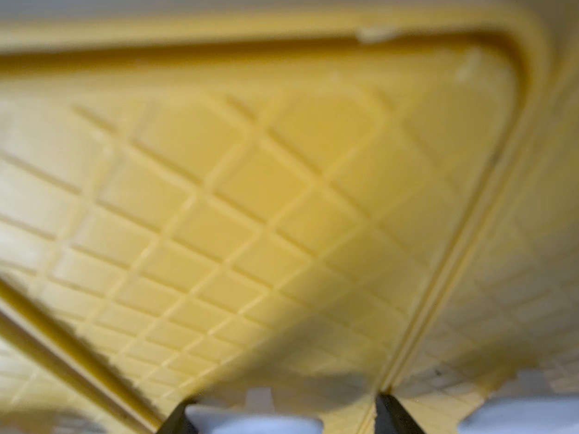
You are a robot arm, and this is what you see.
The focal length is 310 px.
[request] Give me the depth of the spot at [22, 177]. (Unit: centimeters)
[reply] Estimated at 4.5 cm.
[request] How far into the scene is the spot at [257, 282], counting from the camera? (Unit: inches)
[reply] The depth is 2.5 in.
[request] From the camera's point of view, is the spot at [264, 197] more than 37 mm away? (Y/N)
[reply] Y
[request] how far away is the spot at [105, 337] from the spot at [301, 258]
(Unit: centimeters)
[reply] roughly 5.2 cm
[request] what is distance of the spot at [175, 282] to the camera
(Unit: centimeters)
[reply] Somewhere near 6.0 cm.
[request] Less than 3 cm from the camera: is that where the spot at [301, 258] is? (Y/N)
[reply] N
